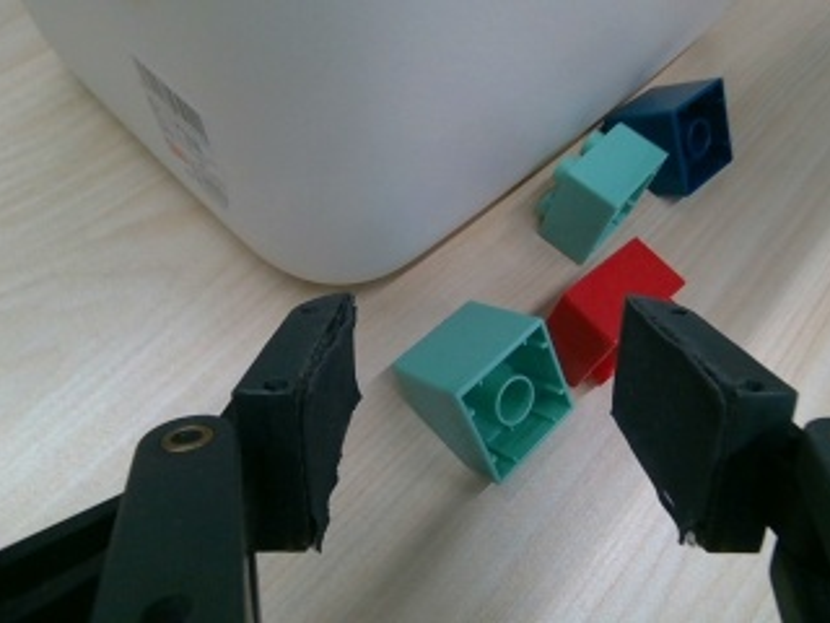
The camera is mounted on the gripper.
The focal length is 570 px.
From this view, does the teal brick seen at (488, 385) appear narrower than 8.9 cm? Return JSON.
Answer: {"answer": true}
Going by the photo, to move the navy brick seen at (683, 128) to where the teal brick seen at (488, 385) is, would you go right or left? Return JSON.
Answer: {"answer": "left"}
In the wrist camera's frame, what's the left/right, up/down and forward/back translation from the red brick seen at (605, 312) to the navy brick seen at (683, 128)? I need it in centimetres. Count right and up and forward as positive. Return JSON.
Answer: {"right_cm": 4.3, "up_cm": 6.5, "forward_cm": 5.2}
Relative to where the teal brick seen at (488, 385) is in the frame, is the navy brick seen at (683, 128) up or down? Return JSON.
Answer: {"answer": "up"}
